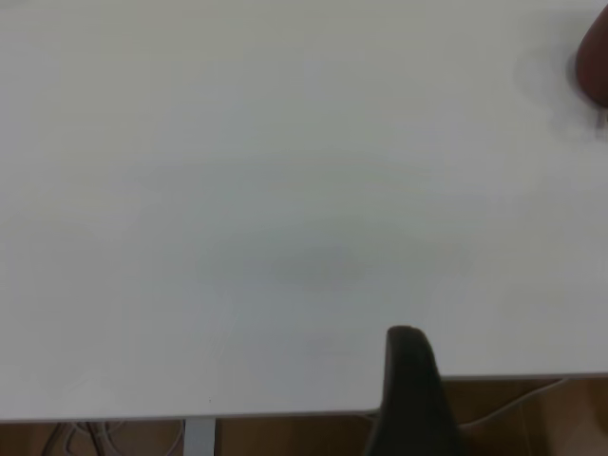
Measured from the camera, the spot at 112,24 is 60.8 centimeters away.
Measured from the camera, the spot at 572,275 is 49.5 centimeters away.
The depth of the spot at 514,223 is 51.5 centimeters.
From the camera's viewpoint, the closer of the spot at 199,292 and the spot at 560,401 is the spot at 199,292.
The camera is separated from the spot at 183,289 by 49.3 centimeters.
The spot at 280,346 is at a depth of 47.3 centimeters.
